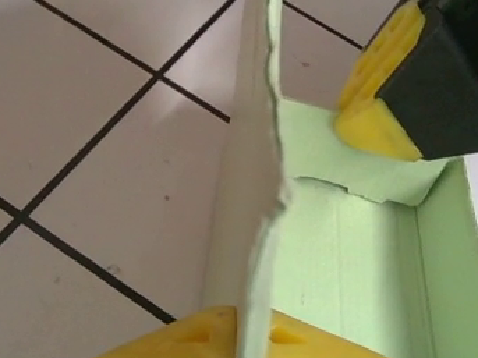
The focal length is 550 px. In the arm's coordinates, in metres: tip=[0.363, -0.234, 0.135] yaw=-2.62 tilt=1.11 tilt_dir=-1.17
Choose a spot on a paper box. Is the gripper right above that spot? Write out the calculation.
Paper box: at (351, 241)
Spot straight below the gripper: (235, 337)
Gap right in the picture: about 0.085 m
Gap up in the picture: about 0.083 m
Picture right, in the arm's axes = (cos(yaw), sin(yaw)) = (cos(-2.62), sin(-2.62)) = (-0.867, -0.498)
Picture up, in the arm's axes = (-sin(yaw), cos(yaw)) = (0.498, -0.867)
Move = gap right * picture right + gap up * picture up = 0.085 * (-0.867, -0.498) + 0.083 * (0.498, -0.867) = (-0.032, -0.114) m
Target = tip + move = (0.363, -0.234) + (-0.032, -0.114) = (0.331, -0.348) m
Length of the move = sqrt((-0.032)^2 + (-0.114)^2) = 0.118 m
Lined up (within 0.02 m)? 0.118 >= 0.02, so no
